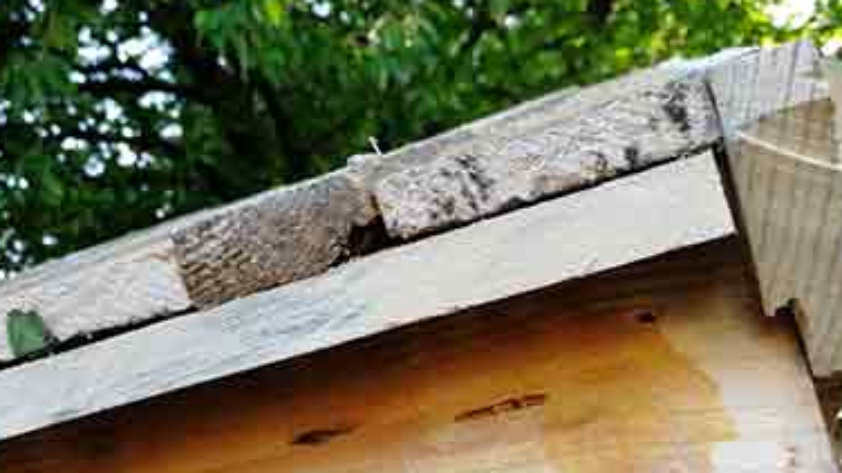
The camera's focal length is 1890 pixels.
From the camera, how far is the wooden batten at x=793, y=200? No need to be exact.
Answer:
20 inches
